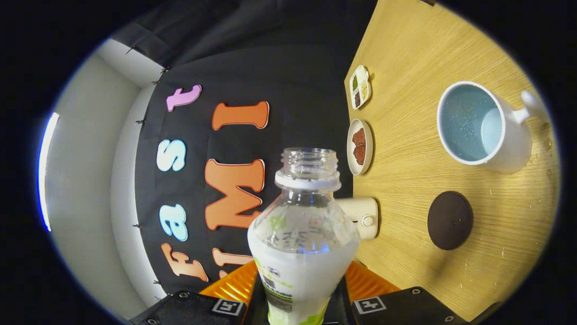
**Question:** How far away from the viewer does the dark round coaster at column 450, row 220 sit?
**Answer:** 14.6 cm.

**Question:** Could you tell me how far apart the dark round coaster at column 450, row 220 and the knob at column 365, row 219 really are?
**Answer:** 21.5 cm.

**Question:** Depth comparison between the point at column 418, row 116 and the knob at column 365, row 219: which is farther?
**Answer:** The knob at column 365, row 219.

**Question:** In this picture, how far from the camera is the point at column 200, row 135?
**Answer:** 82.2 cm.

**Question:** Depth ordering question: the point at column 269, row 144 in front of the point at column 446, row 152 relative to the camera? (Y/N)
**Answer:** N.

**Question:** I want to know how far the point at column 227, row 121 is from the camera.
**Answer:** 80.9 cm.

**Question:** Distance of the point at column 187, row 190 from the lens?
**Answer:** 78.1 cm.

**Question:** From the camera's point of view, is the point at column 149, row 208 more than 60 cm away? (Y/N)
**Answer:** Y.

